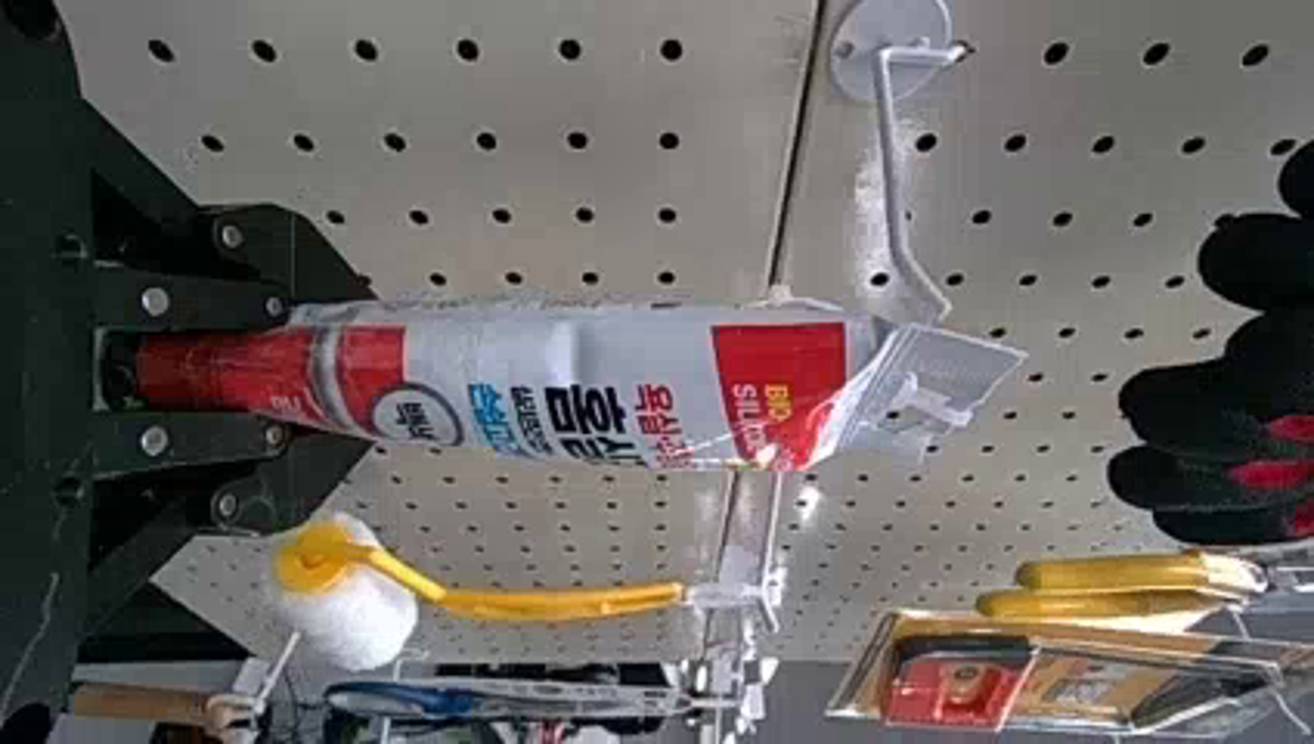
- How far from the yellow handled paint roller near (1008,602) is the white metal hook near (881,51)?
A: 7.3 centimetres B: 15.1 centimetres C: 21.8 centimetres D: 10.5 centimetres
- C
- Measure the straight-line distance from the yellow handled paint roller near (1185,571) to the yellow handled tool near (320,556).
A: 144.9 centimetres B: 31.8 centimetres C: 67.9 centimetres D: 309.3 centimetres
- B
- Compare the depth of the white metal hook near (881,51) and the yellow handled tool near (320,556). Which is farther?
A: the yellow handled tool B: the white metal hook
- A
